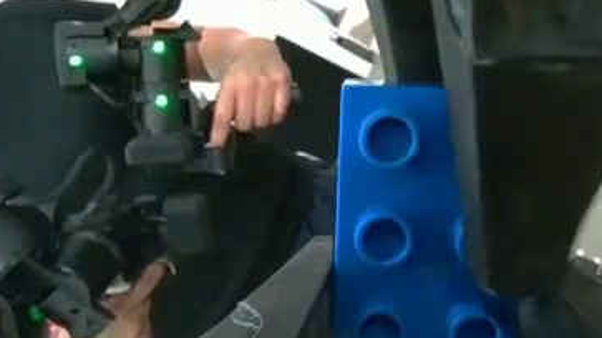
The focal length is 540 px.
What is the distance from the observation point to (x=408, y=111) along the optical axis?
0.286 ft

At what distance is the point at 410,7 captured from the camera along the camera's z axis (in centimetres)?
10.5

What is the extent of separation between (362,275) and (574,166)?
3.9 cm

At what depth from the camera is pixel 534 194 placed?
72 millimetres

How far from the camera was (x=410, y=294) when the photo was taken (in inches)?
3.53

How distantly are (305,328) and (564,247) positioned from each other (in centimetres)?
4.0

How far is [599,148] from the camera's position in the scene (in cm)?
6.9

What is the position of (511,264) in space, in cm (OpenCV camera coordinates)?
(3.1, 1.4, 7.7)

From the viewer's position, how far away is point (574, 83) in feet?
0.21

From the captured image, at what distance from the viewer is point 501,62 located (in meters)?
0.06

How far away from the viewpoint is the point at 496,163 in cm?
7.0

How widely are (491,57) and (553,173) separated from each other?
0.02m

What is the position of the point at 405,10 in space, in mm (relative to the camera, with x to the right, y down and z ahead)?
(21, -31, 105)

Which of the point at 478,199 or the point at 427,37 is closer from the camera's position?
the point at 478,199

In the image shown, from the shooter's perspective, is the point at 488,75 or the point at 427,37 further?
the point at 427,37

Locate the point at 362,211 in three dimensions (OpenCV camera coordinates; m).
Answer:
(0.011, 0.007, 0.090)

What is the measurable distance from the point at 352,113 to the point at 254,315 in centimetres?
3.6

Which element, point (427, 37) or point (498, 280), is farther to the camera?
point (427, 37)

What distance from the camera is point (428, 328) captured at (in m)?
0.09

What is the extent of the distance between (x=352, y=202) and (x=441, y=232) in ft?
0.05

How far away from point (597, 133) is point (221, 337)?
0.06 metres
